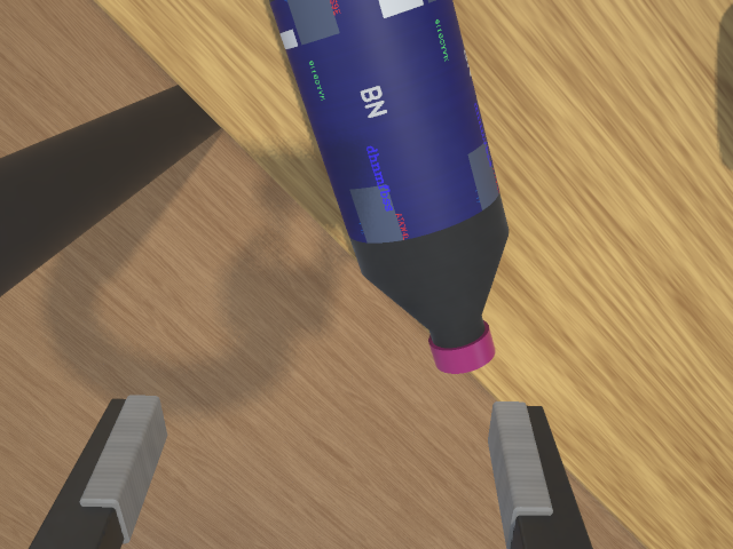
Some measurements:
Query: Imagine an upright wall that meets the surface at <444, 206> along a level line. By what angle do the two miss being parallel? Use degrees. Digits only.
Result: 72
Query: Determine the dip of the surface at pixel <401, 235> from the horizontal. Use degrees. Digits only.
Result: 15
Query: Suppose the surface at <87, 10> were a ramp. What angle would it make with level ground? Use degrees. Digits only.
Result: 0
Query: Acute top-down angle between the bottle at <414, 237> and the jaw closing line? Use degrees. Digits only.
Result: 72
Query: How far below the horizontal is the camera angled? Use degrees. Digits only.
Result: 67
